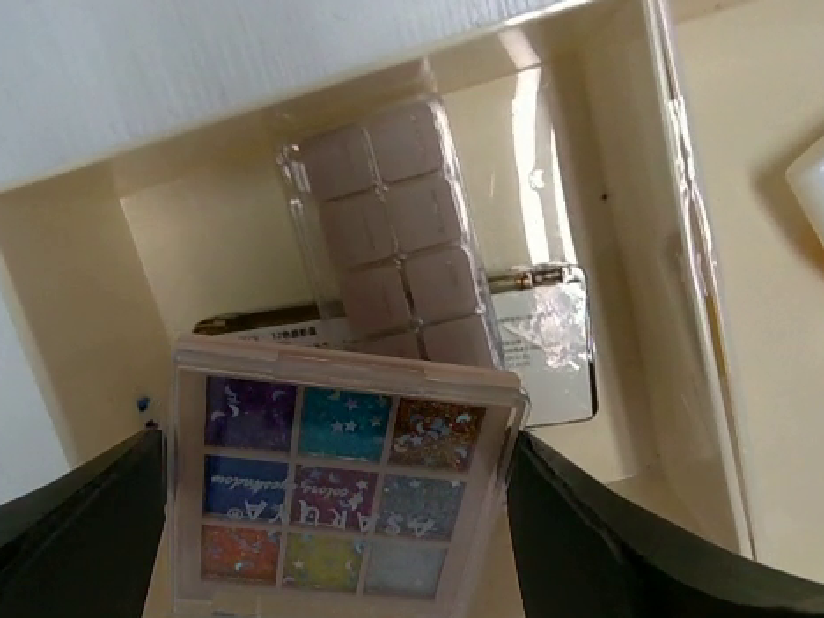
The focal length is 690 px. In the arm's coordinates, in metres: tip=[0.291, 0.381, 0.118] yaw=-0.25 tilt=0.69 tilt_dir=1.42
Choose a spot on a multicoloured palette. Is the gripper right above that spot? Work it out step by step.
Multicoloured palette: pixel (342, 500)
Going straight down, the gripper lands at: (339, 446)
Offset right in the picture ≈ 0.002 m
Offset up in the picture ≈ -0.010 m
Picture right, in the arm's axes = (cos(yaw), sin(yaw)) = (cos(-0.25), sin(-0.25)) = (0.969, -0.247)
Picture up, in the arm's axes = (-sin(yaw), cos(yaw)) = (0.247, 0.969)
Move = offset right · picture right + offset up · picture up = 0.002 · (0.969, -0.247) + (-0.010) · (0.247, 0.969) = (-0.001, -0.010) m
Target = tip + move = (0.291, 0.381) + (-0.001, -0.010) = (0.290, 0.371) m
Length of the move = √((-0.001)² + (-0.010)²) = 0.010 m
Lined up (within 0.02 m)? 0.010 < 0.02, so yes
